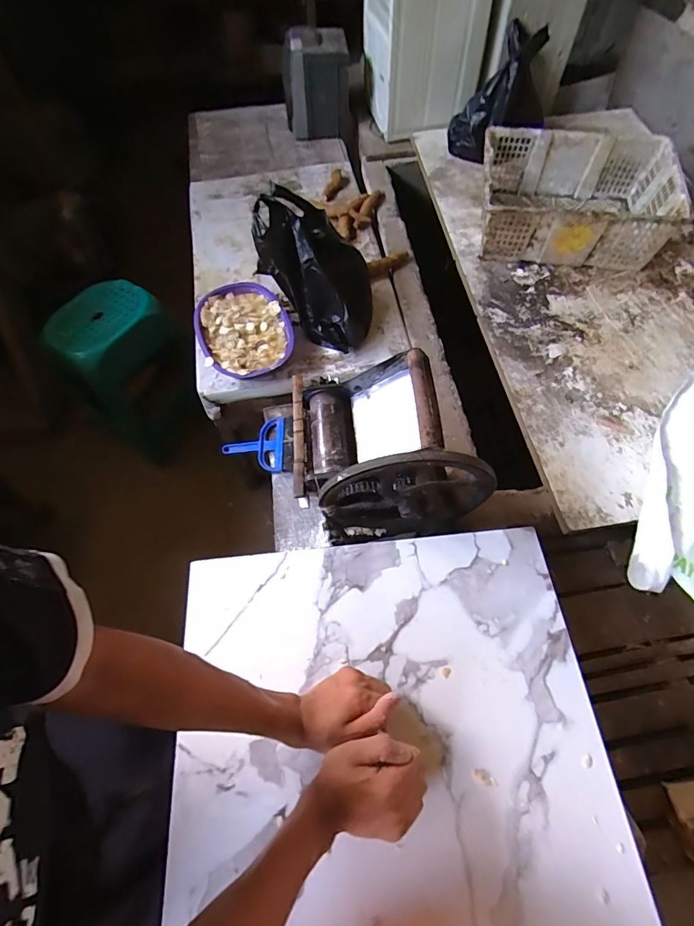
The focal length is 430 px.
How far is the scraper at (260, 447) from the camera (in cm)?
94.2
